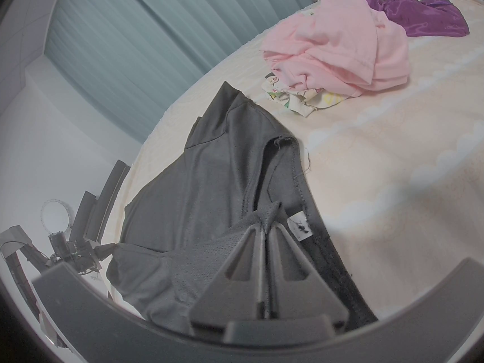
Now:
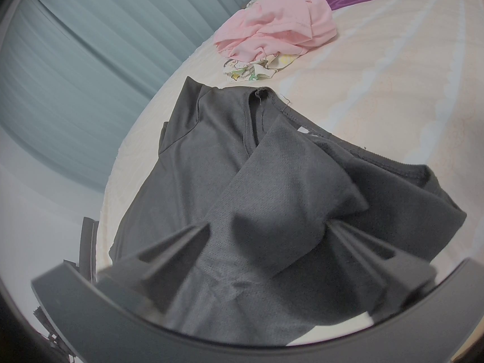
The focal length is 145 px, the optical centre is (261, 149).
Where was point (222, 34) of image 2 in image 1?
[269, 41]
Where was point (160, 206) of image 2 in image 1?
[171, 199]
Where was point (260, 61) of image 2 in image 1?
[298, 94]
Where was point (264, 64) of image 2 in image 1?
[302, 98]
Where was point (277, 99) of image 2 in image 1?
[297, 157]
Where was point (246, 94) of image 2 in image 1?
[266, 138]
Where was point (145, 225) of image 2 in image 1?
[156, 206]
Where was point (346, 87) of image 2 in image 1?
[382, 182]
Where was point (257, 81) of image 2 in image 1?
[289, 115]
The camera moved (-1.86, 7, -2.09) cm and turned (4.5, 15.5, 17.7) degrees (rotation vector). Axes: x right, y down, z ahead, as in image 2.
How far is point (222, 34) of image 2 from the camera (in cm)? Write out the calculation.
Same point in image 1: (269, 41)
Lens distortion: too large to triangulate
Estimated depth ≈ 22.1 cm
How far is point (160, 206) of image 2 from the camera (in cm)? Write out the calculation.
Same point in image 1: (171, 199)
Lens distortion: too large to triangulate
Estimated depth ≈ 19.2 cm
